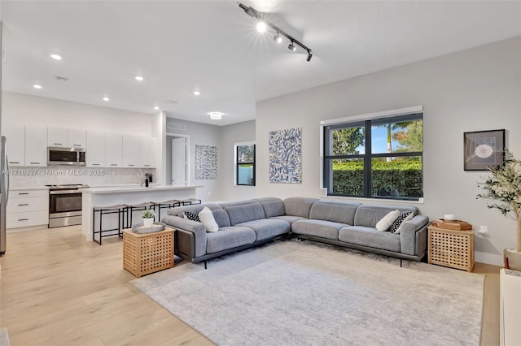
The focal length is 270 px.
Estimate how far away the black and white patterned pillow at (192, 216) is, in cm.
396.8
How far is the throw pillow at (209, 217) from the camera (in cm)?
391.0
